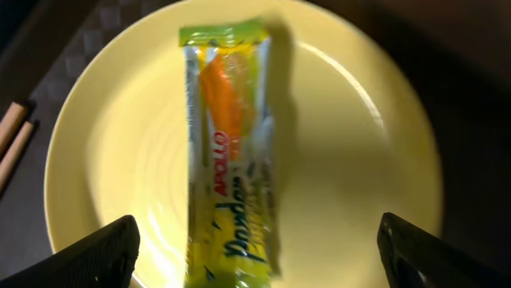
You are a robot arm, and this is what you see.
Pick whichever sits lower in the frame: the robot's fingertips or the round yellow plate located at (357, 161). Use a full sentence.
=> The robot's fingertips are lower in the frame.
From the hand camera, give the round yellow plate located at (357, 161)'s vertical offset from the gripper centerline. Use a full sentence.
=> The vertical component of the round yellow plate's offset from the gripper axis, in the wrist image, is 6 mm up.
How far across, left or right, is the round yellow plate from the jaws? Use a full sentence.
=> Lining my fingers up with the round yellow plate takes a sideways move of 55 mm right.
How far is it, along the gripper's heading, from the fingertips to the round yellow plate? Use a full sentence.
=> Measured along the approach axis, the fingertips are short of the round yellow plate by 49 mm.
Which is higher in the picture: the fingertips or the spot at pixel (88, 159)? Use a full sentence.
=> The spot at pixel (88, 159) is higher in the picture.
